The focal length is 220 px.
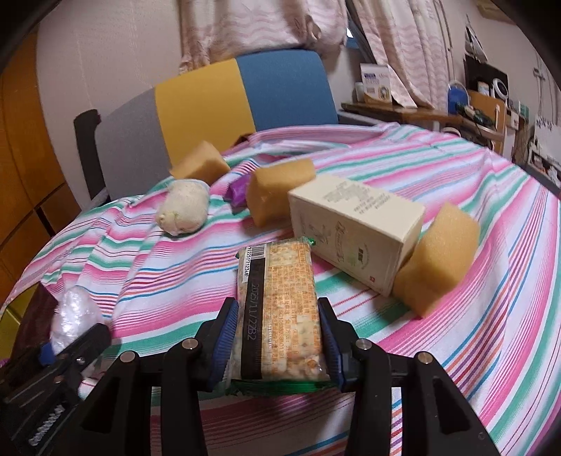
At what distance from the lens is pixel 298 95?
74.8 centimetres

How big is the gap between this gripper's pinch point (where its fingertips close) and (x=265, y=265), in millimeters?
26

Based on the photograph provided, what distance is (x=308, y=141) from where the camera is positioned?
411 millimetres

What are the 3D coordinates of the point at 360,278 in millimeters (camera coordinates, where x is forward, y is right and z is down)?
(149, 63, 24)

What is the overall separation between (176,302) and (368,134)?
1.965 ft

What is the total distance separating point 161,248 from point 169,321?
0.319 feet

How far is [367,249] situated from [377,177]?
19.3 cm

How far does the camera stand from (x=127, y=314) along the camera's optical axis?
153 millimetres

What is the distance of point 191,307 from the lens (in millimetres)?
157

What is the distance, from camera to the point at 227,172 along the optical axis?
0.31 metres

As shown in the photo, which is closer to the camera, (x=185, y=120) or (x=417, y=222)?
(x=417, y=222)

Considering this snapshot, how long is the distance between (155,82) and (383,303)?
1293 mm

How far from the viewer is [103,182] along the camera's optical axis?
0.82 m

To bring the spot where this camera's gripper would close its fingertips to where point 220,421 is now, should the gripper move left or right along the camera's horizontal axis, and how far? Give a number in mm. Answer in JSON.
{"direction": "left", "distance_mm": 32}

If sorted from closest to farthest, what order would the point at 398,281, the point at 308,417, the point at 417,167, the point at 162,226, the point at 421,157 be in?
the point at 308,417, the point at 398,281, the point at 162,226, the point at 417,167, the point at 421,157

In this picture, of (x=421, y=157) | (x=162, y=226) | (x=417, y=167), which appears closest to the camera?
(x=162, y=226)

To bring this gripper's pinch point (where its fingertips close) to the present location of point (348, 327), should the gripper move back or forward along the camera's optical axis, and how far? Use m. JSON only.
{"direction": "back", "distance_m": 0.041}

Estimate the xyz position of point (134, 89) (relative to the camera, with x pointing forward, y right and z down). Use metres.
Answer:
(0.734, -0.755, -0.830)

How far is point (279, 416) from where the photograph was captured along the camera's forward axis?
0.09 meters

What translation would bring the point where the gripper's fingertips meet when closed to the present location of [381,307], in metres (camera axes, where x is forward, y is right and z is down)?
(0.001, 0.071, 0.006)

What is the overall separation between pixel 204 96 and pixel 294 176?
2.666 feet

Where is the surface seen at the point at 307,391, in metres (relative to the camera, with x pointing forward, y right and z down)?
(0.084, 0.015, 0.069)

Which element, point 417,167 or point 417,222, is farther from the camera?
point 417,167

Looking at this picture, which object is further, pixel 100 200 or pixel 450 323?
pixel 100 200

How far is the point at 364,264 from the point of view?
0.458 feet

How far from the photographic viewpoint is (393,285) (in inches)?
5.03

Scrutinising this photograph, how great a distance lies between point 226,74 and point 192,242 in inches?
33.21
